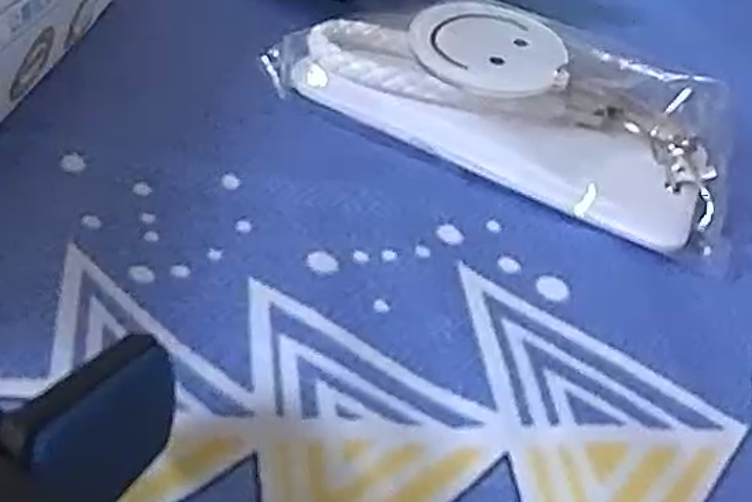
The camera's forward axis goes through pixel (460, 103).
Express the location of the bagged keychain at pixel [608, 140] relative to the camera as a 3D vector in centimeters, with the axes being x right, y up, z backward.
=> (3.3, -0.8, -25.8)
